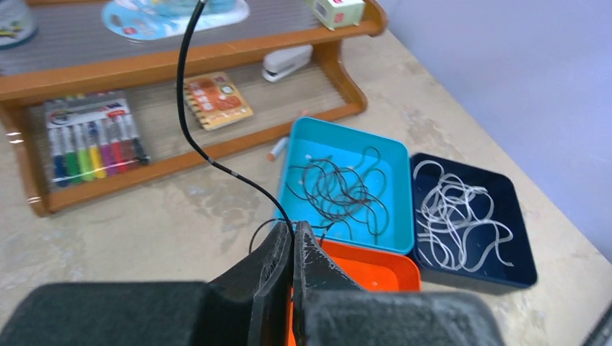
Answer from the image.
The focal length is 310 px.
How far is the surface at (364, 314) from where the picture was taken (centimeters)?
Approx. 3.1 centimeters
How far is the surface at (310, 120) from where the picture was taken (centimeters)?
Approx. 47.0 centimeters
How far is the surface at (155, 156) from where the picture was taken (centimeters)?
Approx. 43.5 centimeters
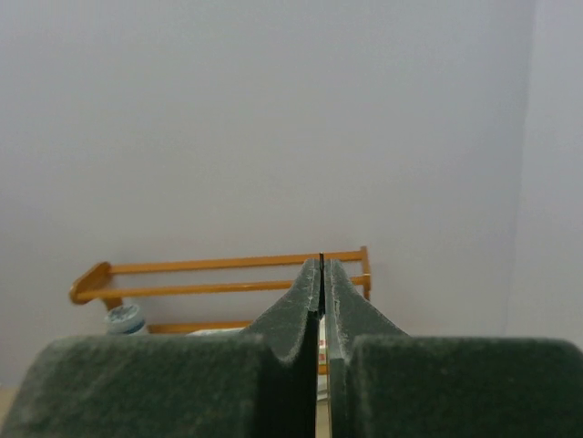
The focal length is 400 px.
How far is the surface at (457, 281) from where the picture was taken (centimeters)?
Approx. 74.5 centimeters
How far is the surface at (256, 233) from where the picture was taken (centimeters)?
Approx. 74.4 centimeters
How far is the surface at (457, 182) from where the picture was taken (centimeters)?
Approx. 67.4 centimeters
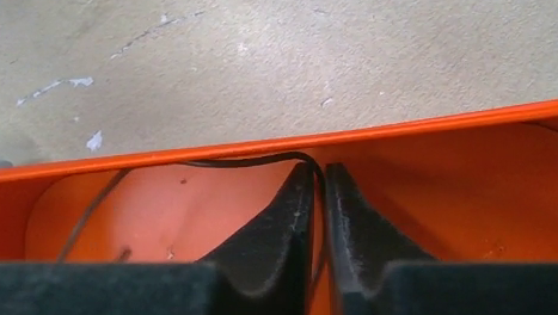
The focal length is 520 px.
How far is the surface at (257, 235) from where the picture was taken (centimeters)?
Approx. 9.3 centimeters
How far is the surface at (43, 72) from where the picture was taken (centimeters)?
Approx. 19.0 centimeters
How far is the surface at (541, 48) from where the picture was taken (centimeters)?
Approx. 14.6 centimeters
